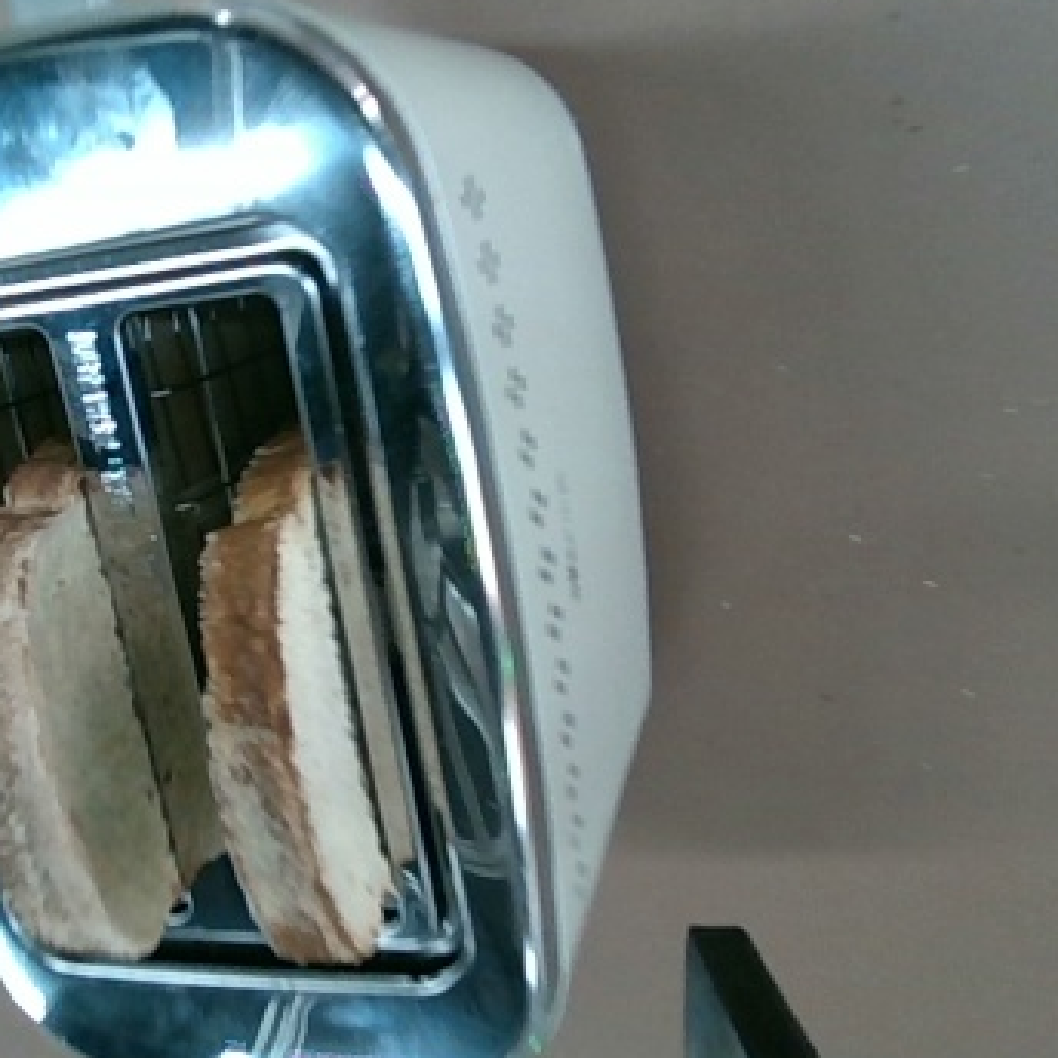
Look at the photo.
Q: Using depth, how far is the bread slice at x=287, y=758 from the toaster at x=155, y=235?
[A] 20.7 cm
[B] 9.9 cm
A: B
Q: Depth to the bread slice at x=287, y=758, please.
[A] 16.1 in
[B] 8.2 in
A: B
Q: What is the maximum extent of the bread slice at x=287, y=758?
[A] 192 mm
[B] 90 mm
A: B
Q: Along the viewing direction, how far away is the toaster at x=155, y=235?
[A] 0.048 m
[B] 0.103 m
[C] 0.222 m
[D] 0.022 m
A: C
